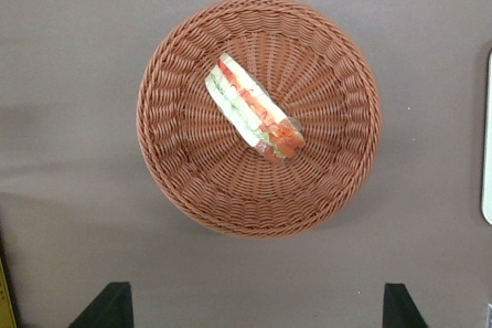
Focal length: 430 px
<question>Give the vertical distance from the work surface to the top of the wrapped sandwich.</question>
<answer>13.0 cm.</answer>
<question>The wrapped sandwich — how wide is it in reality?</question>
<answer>4.8 cm.</answer>
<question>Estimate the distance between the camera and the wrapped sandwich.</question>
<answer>46.7 cm.</answer>
